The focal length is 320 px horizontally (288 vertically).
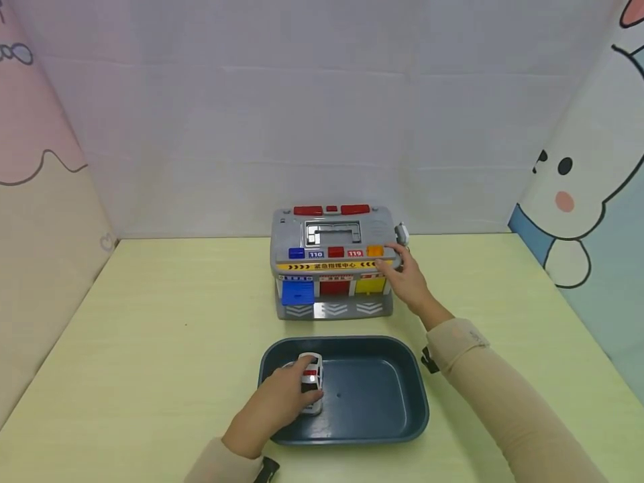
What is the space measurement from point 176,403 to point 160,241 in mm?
462

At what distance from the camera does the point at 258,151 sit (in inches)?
24.82

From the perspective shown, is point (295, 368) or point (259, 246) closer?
point (295, 368)

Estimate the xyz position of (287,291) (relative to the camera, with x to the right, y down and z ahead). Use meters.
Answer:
(-0.059, 0.095, 0.548)

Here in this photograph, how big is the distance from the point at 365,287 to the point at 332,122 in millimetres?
360

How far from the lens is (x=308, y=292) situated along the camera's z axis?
1.797ft

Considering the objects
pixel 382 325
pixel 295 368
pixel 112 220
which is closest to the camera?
pixel 295 368

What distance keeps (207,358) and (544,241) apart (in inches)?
29.07

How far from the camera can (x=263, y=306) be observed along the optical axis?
2.135 ft

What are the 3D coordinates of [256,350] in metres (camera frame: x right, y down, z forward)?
(-0.116, 0.216, 0.568)

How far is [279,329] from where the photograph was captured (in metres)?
0.606

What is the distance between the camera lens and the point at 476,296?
65.4 cm

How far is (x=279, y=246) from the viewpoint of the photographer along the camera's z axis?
22.64 inches

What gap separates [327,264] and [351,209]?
13.7 cm

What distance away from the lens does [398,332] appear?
0.590 metres

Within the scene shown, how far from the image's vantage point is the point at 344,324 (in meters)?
0.612

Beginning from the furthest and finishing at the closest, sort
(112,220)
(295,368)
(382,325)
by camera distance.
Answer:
(112,220) → (382,325) → (295,368)

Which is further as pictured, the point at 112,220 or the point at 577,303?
the point at 112,220

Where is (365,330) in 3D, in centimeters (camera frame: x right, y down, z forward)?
(8.0, 18.5, 60.0)

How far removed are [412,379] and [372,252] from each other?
0.773ft

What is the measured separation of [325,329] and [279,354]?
115mm

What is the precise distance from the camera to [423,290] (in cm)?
51.4
